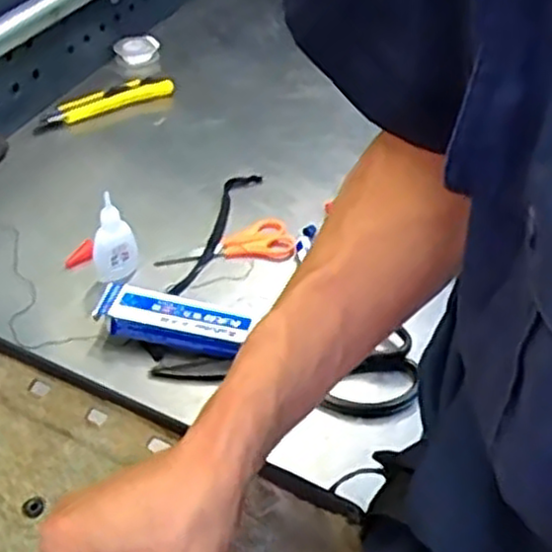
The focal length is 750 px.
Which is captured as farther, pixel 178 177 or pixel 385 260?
pixel 178 177

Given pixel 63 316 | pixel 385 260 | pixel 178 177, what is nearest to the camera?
pixel 385 260

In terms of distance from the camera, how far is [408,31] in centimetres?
33.5

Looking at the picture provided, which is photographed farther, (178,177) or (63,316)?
(178,177)

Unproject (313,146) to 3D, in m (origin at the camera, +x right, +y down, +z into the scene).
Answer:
(0.039, -0.141, 0.829)

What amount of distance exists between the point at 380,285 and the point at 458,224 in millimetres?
57

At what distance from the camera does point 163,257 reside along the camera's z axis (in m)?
0.680

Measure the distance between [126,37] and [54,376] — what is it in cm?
68.2

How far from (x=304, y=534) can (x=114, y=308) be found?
24.1cm

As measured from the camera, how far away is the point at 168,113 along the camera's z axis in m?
0.897

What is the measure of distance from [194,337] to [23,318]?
0.502 feet

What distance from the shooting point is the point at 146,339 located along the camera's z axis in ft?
1.897

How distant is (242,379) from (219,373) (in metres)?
0.201

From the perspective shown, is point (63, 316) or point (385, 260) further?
point (63, 316)

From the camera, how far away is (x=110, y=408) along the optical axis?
0.475 meters

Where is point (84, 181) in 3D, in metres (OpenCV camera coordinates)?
(-0.203, -0.099, 0.781)

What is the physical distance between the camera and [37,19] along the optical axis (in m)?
0.813

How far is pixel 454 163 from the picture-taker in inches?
10.81

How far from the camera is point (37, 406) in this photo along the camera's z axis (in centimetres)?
48.4

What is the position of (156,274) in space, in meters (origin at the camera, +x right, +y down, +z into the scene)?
(-0.108, -0.001, 0.664)

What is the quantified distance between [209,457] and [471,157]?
0.178m

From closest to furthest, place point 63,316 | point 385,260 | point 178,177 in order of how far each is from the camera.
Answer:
point 385,260 → point 63,316 → point 178,177

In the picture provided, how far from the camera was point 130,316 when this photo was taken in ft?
1.899
